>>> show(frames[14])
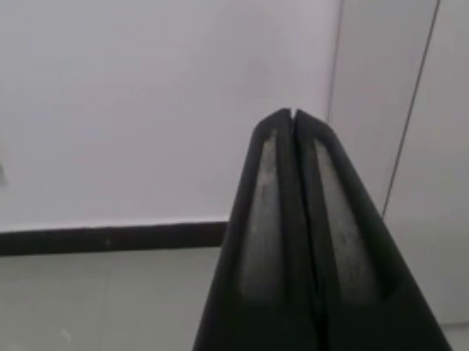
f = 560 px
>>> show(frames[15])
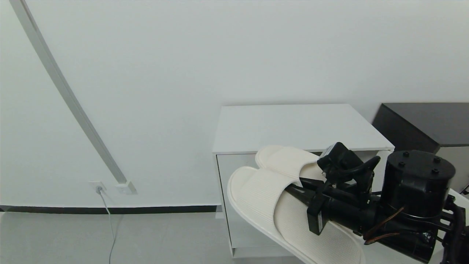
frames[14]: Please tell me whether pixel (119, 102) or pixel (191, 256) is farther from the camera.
pixel (191, 256)
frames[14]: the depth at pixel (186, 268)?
94.0 cm
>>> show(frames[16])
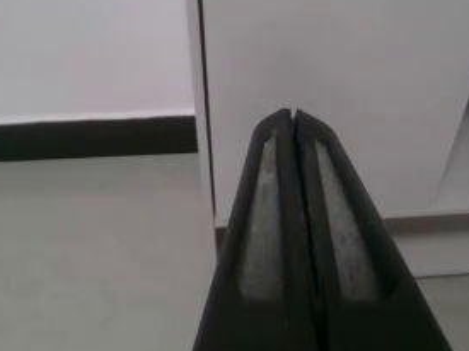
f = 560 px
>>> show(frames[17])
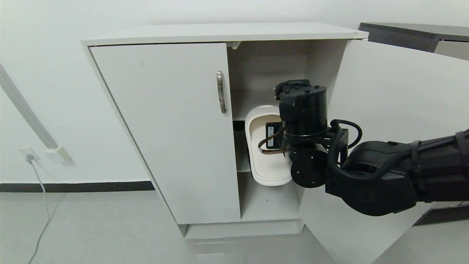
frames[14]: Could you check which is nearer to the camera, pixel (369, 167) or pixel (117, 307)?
pixel (369, 167)
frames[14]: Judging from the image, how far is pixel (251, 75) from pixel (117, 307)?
43.6 cm
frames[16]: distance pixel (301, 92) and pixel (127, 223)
35.4 cm
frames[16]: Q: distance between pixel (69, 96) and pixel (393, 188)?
42.2 cm
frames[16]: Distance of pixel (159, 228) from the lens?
69.5 cm
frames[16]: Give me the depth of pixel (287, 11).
37.1 cm
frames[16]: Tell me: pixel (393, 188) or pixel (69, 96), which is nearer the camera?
pixel (393, 188)
